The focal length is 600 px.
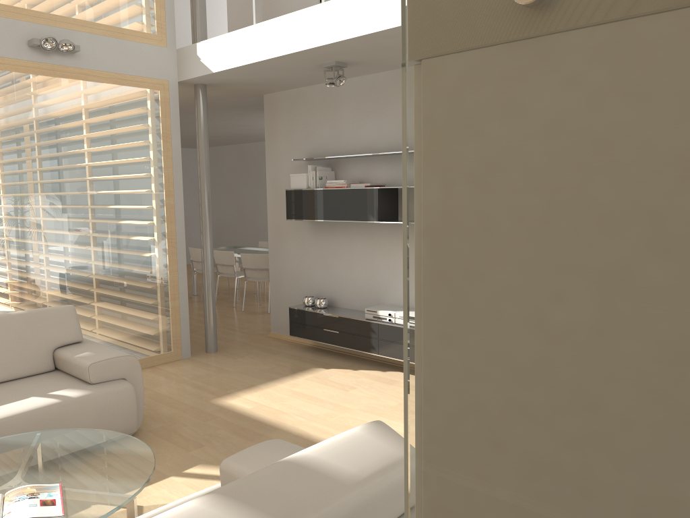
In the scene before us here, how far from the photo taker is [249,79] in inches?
224

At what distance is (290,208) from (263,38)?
5.69ft

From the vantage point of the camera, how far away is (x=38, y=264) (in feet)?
16.0

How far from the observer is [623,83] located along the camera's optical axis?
29 centimetres

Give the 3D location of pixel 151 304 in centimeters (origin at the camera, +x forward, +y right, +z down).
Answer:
(567, -183, 43)

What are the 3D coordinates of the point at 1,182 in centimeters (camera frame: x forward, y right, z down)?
(465, -268, -60)

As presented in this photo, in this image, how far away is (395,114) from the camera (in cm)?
538

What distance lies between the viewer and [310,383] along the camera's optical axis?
16.8ft

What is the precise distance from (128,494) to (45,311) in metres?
2.14

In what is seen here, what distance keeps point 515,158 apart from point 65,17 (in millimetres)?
5527

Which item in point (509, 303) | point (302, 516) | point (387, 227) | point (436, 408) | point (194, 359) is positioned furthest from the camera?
point (194, 359)

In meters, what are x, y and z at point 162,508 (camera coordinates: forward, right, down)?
(2.31, -0.71, 0.96)

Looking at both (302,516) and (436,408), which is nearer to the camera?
(436,408)

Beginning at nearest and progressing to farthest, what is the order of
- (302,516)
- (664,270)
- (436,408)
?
(664,270) < (436,408) < (302,516)

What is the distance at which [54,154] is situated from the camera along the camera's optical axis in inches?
194

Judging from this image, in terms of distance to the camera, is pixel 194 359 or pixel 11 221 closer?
pixel 11 221

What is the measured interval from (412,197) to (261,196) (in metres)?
12.4

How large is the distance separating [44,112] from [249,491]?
4.33m

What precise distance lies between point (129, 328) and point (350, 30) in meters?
3.29

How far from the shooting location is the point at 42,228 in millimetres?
4897

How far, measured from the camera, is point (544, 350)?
33cm

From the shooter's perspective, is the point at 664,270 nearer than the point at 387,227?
Yes

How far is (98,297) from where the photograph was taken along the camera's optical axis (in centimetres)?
528
